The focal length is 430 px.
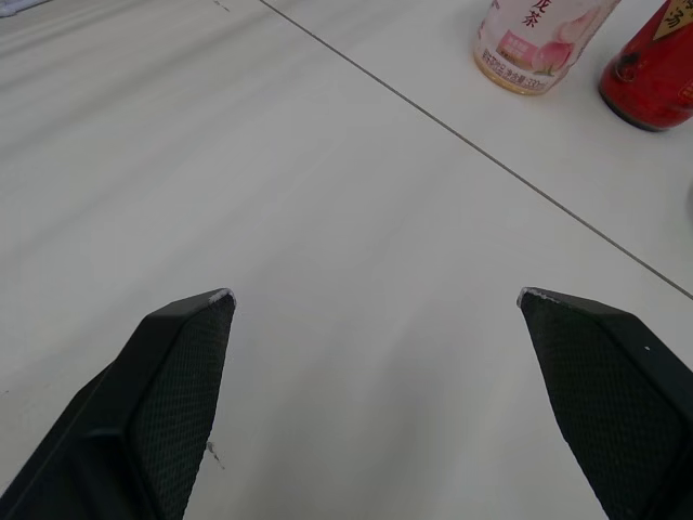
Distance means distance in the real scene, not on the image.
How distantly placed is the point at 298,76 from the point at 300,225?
10.3 centimetres

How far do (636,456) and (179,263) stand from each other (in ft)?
0.50

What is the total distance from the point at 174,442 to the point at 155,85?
0.658ft

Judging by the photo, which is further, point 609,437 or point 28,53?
point 28,53

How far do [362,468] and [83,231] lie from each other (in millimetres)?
137

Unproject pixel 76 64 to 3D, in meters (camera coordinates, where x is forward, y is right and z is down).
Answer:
(0.209, -0.136, -0.098)

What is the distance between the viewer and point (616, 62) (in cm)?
28.3

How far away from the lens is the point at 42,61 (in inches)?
8.11

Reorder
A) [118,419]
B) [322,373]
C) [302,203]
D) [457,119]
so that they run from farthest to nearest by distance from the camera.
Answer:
[457,119], [302,203], [322,373], [118,419]

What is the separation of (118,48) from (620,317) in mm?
255

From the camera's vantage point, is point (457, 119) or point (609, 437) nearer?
point (609, 437)

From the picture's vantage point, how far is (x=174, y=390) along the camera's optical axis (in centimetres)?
6.7

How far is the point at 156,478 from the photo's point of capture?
6.1cm

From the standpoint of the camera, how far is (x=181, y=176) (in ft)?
0.61

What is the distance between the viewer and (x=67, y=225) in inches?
6.48

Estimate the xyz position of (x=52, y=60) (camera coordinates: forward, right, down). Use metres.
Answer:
(0.208, -0.147, -0.099)

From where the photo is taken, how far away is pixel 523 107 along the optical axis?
271mm

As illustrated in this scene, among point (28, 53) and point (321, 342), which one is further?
point (28, 53)

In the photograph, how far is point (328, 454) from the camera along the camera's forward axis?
0.450 ft

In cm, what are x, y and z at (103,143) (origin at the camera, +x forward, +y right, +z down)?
(18.8, -11.0, -5.3)

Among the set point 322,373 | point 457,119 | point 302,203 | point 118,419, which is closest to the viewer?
point 118,419

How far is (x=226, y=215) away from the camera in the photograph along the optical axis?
0.594 ft
